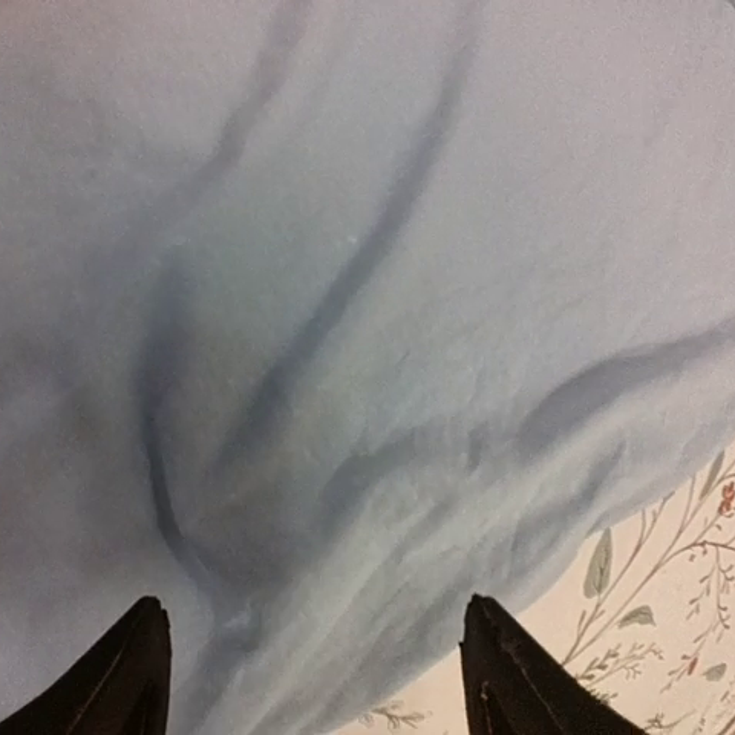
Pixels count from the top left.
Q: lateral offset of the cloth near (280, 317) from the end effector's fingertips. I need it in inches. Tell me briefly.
For the cloth near (280, 317): 0.4 in to the left.
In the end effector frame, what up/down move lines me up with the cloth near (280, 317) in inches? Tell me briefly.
Estimate: 1.5 in up.
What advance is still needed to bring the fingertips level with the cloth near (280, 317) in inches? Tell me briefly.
Still 2.5 in.
